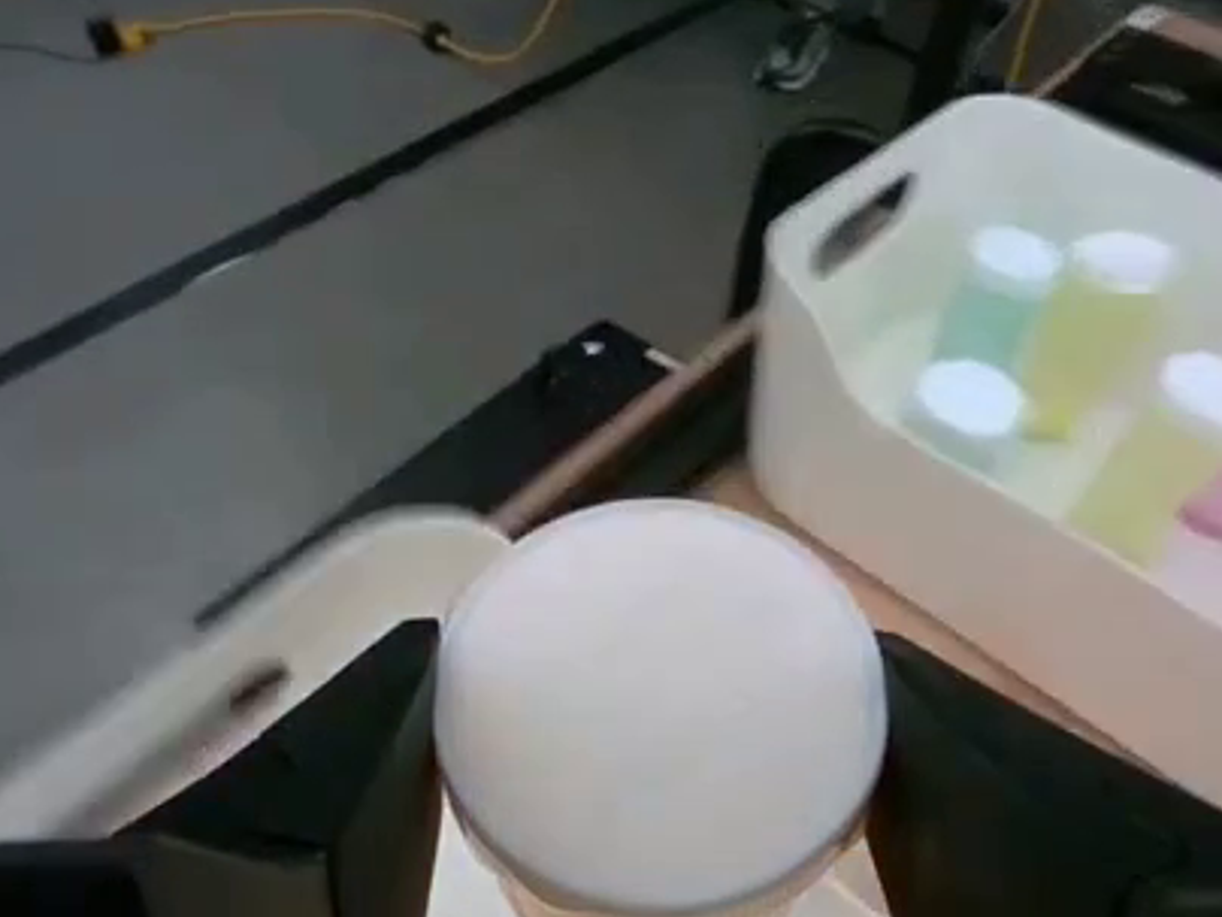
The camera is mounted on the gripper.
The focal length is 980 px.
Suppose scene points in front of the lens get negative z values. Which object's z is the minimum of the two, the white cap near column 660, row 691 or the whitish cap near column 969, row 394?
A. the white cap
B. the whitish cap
B.
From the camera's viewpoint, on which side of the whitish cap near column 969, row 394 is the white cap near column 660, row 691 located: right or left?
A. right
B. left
B.
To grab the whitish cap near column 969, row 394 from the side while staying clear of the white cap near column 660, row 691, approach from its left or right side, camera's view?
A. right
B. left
A.
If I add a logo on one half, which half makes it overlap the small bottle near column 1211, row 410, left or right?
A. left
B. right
B.
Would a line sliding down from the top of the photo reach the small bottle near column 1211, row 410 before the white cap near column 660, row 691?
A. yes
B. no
A.
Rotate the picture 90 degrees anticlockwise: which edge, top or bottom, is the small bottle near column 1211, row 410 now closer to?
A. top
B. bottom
A.
